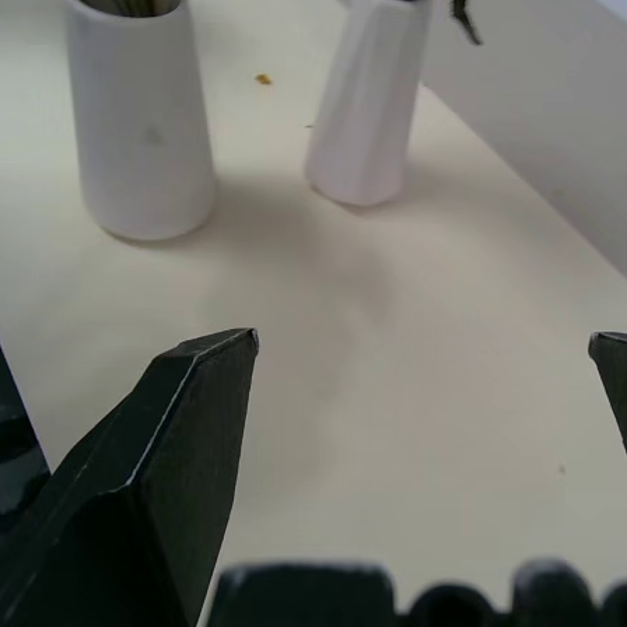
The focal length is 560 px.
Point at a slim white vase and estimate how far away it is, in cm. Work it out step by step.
Pixel: (367, 91)
Edge pixels: (326, 83), (414, 100)
Span in the image = √((414 − 326)² + (100 − 83)²) = 90 px
Physical span ≈ 6.1 cm
Distance from the camera = focal length × physical span ÷ span in the image = 560 × 6.1 ÷ 90 = 38.0 cm
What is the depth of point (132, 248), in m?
0.351
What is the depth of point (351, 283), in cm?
38.3
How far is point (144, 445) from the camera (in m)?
0.061
